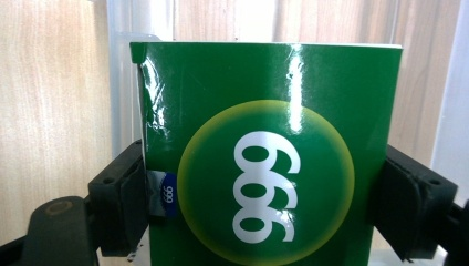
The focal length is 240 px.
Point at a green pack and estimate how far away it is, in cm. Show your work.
Position in the image: (266, 113)
Edge pixels: (144, 153), (385, 153)
Apparent size = 385 − 144 = 241 px
Actual size ≈ 7.4 cm
Distance from the camera = focal length × actual size / apparent size = 240 × 7.4 / 241 = 7.4 cm
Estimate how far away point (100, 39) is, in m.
0.173
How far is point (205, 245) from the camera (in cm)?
7.8
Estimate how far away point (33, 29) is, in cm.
16.8
